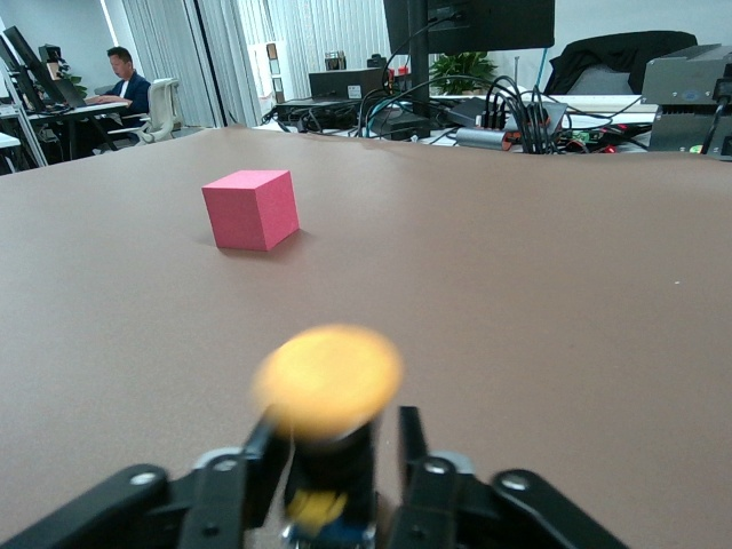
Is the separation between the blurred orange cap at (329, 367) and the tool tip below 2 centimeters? No
